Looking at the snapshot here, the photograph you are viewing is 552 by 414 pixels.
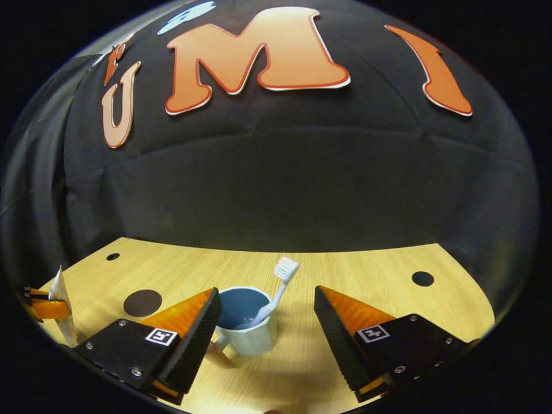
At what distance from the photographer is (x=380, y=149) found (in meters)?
0.28

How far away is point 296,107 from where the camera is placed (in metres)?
0.28

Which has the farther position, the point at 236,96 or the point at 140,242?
the point at 140,242

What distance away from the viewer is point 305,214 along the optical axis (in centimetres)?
37.5

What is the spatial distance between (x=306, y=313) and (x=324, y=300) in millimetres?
170

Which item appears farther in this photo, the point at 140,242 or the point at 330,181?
the point at 140,242

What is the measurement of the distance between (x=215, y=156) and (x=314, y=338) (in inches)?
16.03

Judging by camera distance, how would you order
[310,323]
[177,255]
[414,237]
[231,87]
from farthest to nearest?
[177,255], [414,237], [231,87], [310,323]

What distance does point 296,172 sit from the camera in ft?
1.10

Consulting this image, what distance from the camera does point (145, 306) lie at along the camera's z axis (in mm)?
242

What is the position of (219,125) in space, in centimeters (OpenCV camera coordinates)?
(-10.6, -18.3, 31.5)

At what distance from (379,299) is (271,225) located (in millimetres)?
283

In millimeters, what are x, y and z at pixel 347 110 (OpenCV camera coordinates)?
(125, -189, 260)

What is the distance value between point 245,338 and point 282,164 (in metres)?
0.32

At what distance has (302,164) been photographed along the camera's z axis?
0.33 m

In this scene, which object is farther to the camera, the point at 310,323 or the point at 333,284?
the point at 333,284

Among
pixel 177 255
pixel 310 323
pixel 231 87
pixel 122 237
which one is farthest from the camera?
pixel 122 237

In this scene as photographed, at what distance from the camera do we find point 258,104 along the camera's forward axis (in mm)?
284

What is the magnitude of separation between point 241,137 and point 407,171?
0.33 meters

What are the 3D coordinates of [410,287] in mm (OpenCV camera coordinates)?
(267, 174, 253)

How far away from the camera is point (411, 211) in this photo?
1.059ft

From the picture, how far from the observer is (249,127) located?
30.9 cm

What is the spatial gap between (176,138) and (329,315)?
0.44 m
